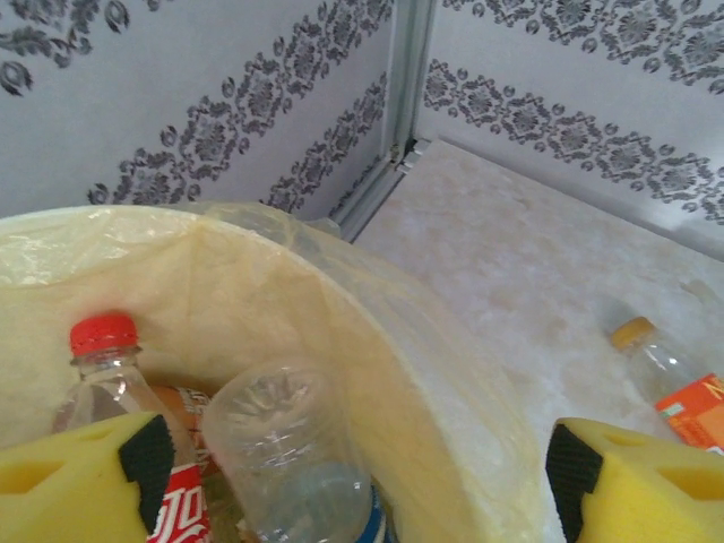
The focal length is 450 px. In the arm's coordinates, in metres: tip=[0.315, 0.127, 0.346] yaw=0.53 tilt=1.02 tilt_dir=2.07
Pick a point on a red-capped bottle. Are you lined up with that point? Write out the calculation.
Red-capped bottle: pixel (104, 363)
Spot straight below the gripper: (343, 500)
Gap right in the picture ≈ -0.116 m
Gap up in the picture ≈ 0.055 m
Picture right, in the arm's axes = (cos(yaw), sin(yaw)) = (cos(0.53), sin(0.53)) = (0.863, 0.506)
Picture up, in the arm's axes = (-sin(yaw), cos(yaw)) = (-0.506, 0.863)
Move = gap right × picture right + gap up × picture up = -0.116 × (0.863, 0.506) + 0.055 × (-0.506, 0.863) = (-0.128, -0.011) m
New position = tip + move = (0.315, 0.127) + (-0.128, -0.011) = (0.187, 0.116) m
Length of the move = √((-0.128)² + (-0.011)²) = 0.128 m
Lined up (within 0.02 m)? 0.128 ≥ 0.02, so no
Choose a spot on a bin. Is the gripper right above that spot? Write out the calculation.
Bin: pixel (389, 339)
Spot straight below the gripper: (343, 500)
Gap right in the picture ≈ 0.012 m
Gap up in the picture ≈ 0.038 m
Picture right, in the arm's axes = (cos(yaw), sin(yaw)) = (cos(0.53), sin(0.53)) = (0.863, 0.506)
Picture up, in the arm's axes = (-sin(yaw), cos(yaw)) = (-0.506, 0.863)
Move = gap right × picture right + gap up × picture up = 0.012 × (0.863, 0.506) + 0.038 × (-0.506, 0.863) = (-0.009, 0.039) m
New position = tip + move = (0.315, 0.127) + (-0.009, 0.039) = (0.306, 0.166) m
Length of the move = √((-0.009)² + 0.039²) = 0.040 m
Lined up (within 0.02 m)? 0.040 ≥ 0.02, so no
